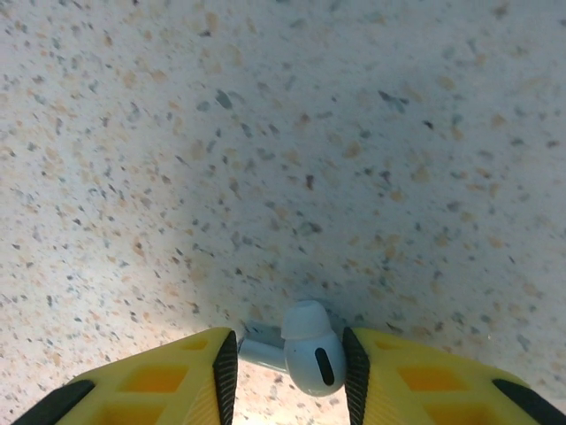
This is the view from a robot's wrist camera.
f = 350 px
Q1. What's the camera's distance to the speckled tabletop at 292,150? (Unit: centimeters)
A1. Depth: 8.4 cm.

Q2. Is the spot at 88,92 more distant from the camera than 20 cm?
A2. Nope.

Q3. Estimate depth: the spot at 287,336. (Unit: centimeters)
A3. Close to 8.8 cm.

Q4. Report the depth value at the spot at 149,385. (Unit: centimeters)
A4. 7.0 cm.

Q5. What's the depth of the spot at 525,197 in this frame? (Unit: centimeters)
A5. It's 7.2 cm away.

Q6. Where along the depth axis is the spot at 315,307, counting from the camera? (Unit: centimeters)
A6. That's 8.9 cm.

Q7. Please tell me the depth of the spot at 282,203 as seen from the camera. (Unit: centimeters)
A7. That's 8.8 cm.

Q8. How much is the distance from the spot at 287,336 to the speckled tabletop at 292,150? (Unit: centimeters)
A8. Estimated: 4.7 cm.

